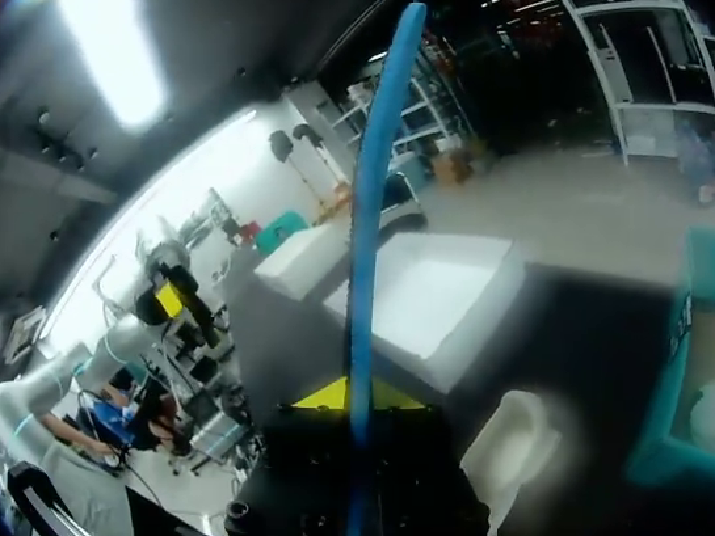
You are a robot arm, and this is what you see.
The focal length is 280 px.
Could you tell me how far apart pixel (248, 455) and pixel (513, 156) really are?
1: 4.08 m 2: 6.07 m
1

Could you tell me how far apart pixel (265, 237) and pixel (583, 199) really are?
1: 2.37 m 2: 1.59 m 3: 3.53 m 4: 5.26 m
1

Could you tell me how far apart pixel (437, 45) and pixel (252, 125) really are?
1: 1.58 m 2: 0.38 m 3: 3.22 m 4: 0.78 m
3

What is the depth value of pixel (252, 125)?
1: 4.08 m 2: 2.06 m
1

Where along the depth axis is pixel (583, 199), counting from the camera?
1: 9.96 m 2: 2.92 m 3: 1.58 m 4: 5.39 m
3

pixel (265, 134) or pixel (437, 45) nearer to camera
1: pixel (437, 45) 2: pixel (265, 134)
1

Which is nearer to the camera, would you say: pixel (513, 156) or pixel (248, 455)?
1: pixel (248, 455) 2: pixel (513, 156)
1

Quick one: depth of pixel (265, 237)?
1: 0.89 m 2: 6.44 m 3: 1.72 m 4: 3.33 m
3

